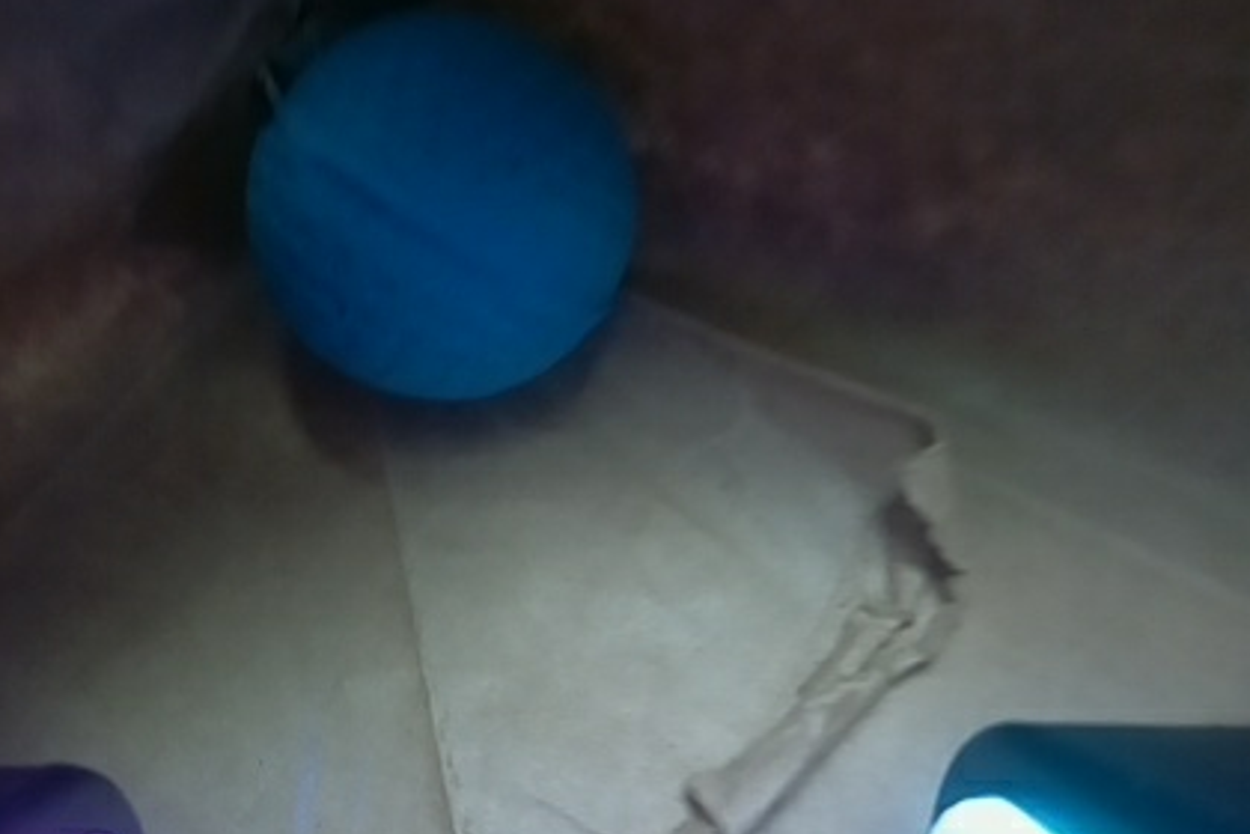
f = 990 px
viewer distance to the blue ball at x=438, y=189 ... 92mm
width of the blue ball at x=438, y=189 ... 38mm
